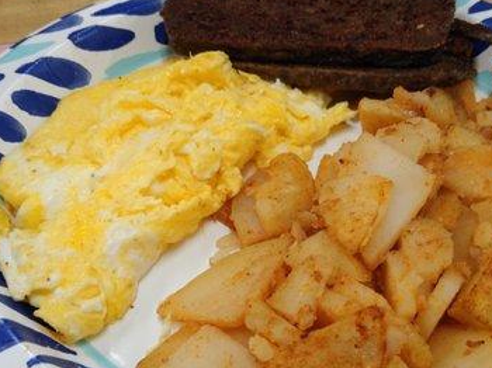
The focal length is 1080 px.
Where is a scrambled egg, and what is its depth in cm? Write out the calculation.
Position in the image: (134, 179)
Opposite edges: (2, 271), (280, 83)
Size in the image = √((280 − 2)² + (271 − 83)²) = 336 px
Real size ≈ 11.3 cm
Depth = focal length × real size ÷ size in the image = 1080 × 11.3 ÷ 336 = 36.3 cm
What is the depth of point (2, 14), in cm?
48.0
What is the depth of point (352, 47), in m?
0.405
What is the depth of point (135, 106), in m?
0.382
